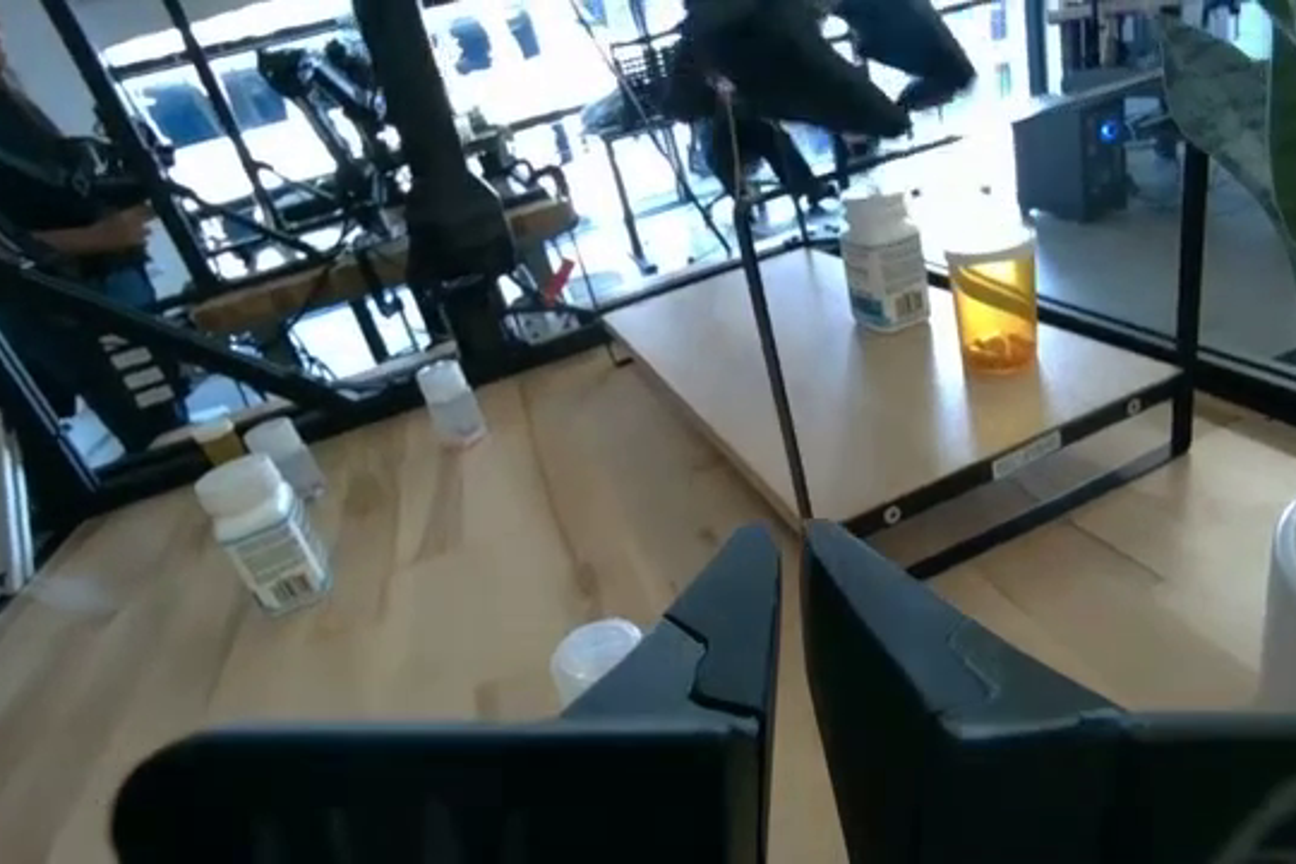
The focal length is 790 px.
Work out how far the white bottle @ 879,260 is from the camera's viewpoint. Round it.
It's about 18 inches away.

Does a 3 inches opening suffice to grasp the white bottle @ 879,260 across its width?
Yes.

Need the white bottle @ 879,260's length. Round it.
Roughly 3 inches at its longest.

